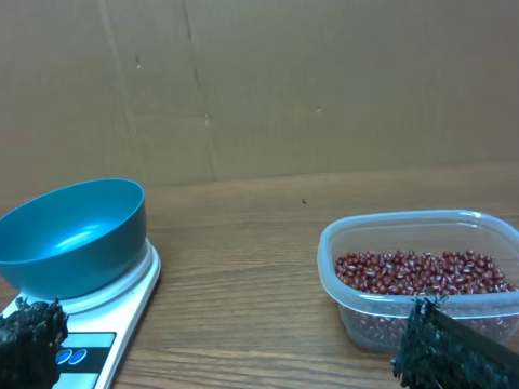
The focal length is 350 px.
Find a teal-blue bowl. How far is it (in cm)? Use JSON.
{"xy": [75, 220], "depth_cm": 43.8}
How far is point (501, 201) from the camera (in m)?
0.45
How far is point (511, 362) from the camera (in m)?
0.06
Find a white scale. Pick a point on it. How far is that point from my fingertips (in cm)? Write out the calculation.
Where the fingertips would meet: pixel (236, 321), depth ≈ 9.5 cm
White scale: pixel (106, 312), depth ≈ 34.1 cm
Forward = object depth - fingertip depth = 34.1 - 9.5 = 24.6 cm
Right of the fingertips ≈ -12.7 cm
Down from the fingertips ≈ 8.2 cm
Distance = √(forward² + right² + down²) = √(24.6² + (-12.7)² + 8.2²) = 28.9 cm
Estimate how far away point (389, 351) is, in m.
0.27
